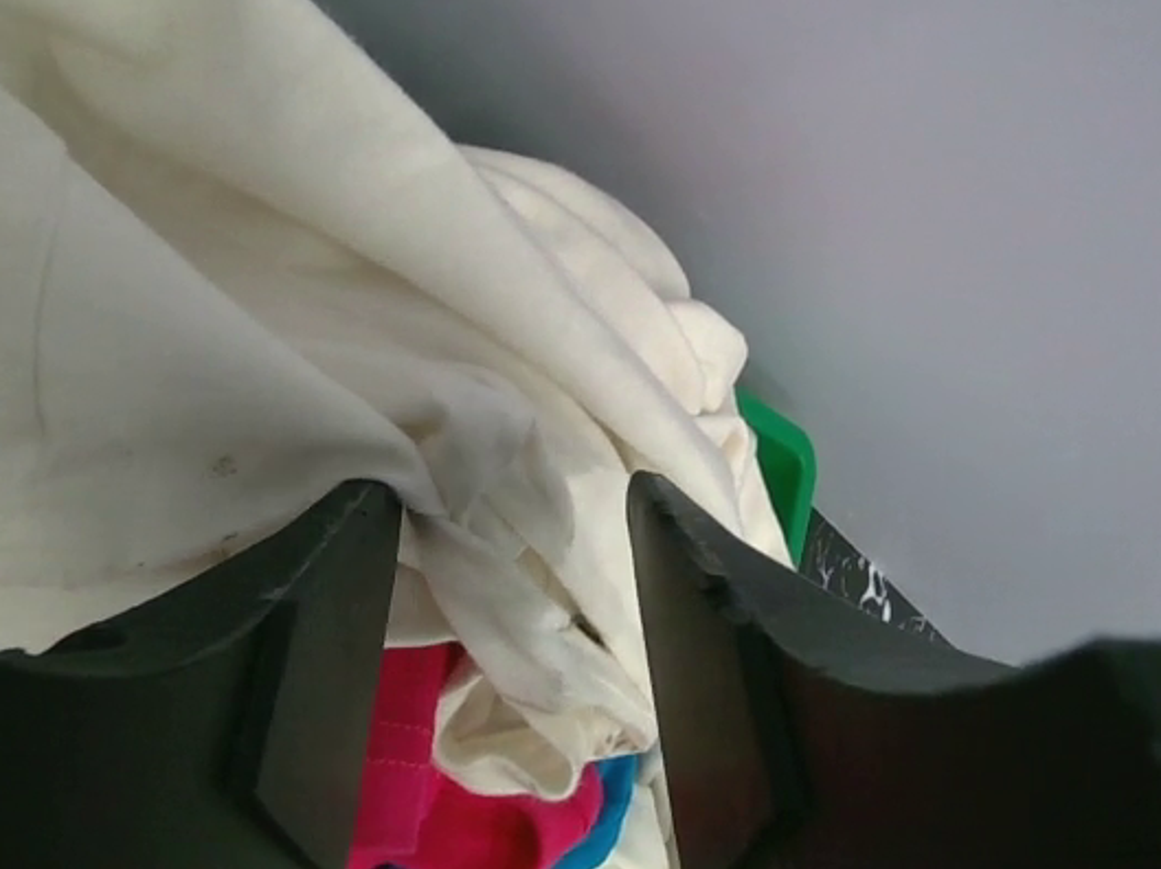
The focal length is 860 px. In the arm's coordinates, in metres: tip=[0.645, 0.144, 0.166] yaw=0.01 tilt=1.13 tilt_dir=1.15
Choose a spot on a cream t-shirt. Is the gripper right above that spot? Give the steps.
Cream t-shirt: at (148, 281)
Going straight down, the gripper lands at: (500, 487)
Gap right in the picture ≈ -0.057 m
Gap up in the picture ≈ 0.031 m
Picture right, in the arm's axes = (cos(yaw), sin(yaw)) = (cos(0.01), sin(0.01)) = (1.000, 0.010)
Picture up, in the arm's axes = (-sin(yaw), cos(yaw)) = (-0.010, 1.000)
Move = gap right * picture right + gap up * picture up = -0.057 * (1.000, 0.010) + 0.031 * (-0.010, 1.000) = (-0.057, 0.030) m
Target = tip + move = (0.645, 0.144) + (-0.057, 0.030) = (0.588, 0.174) m
Length of the move = sqrt((-0.057)^2 + 0.030^2) = 0.064 m
Lined up (within 0.02 m)? 0.064 >= 0.02, so no
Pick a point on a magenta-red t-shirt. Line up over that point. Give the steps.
Magenta-red t-shirt: at (455, 810)
Going straight down, the gripper lands at: (500, 487)
Gap right in the picture ≈ 0.029 m, after correcting for the viewing angle (in raw pixels, the point is left of the landing spot)
Gap up in the picture ≈ -0.078 m
Picture right, in the arm's axes = (cos(yaw), sin(yaw)) = (cos(0.01), sin(0.01)) = (1.000, 0.010)
Picture up, in the arm's axes = (-sin(yaw), cos(yaw)) = (-0.010, 1.000)
Move = gap right * picture right + gap up * picture up = 0.029 * (1.000, 0.010) + (-0.078) * (-0.010, 1.000) = (0.030, -0.078) m
Target = tip + move = (0.645, 0.144) + (0.030, -0.078) = (0.675, 0.066) m
Length of the move = sqrt(0.030^2 + (-0.078)^2) = 0.084 m
Lined up to begin with (within 0.02 m)? 0.084 >= 0.02, so no
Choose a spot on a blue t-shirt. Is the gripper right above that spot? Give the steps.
Blue t-shirt: at (587, 841)
Going straight down, the gripper lands at: (500, 487)
Gap right in the picture ≈ 0.072 m
Gap up in the picture ≈ -0.097 m
Picture right, in the arm's axes = (cos(yaw), sin(yaw)) = (cos(0.01), sin(0.01)) = (1.000, 0.010)
Picture up, in the arm's axes = (-sin(yaw), cos(yaw)) = (-0.010, 1.000)
Move = gap right * picture right + gap up * picture up = 0.072 * (1.000, 0.010) + (-0.097) * (-0.010, 1.000) = (0.073, -0.096) m
Target = tip + move = (0.645, 0.144) + (0.073, -0.096) = (0.718, 0.048) m
Length of the move = sqrt(0.073^2 + (-0.096)^2) = 0.121 m
Lined up (within 0.02 m)? 0.121 >= 0.02, so no
